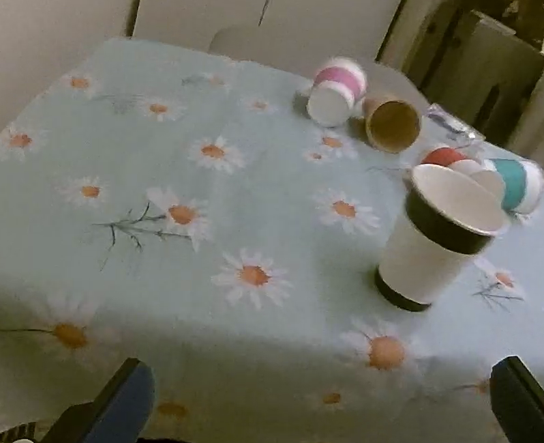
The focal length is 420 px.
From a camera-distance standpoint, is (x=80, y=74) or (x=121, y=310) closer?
(x=121, y=310)

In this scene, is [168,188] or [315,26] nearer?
[168,188]

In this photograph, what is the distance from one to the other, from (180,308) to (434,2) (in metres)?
1.50

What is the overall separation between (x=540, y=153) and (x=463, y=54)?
1.278 feet

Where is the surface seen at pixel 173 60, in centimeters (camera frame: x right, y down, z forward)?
(-14.6, -23.1, 56.8)

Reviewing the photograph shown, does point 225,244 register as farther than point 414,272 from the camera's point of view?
Yes

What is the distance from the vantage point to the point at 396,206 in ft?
1.35

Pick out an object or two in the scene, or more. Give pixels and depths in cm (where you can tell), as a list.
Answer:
- pink-banded cup (337,93): 49.3 cm
- red-banded cup (449,161)
- teal-banded cup (517,185): 44.9 cm
- brown cup (393,123): 50.7 cm
- daisy tablecloth (159,267): 26.6 cm

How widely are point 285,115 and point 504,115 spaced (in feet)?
3.48

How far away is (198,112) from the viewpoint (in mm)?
454

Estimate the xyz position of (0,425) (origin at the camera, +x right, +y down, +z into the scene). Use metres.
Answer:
(-0.226, 0.157, 0.259)

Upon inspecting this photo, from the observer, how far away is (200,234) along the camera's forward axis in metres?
0.30

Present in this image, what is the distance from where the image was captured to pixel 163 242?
284 millimetres

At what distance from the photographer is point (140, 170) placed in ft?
1.11

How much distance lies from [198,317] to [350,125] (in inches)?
15.06

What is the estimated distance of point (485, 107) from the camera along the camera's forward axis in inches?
48.06

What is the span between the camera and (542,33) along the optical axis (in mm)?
1119

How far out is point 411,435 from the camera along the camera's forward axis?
0.32m
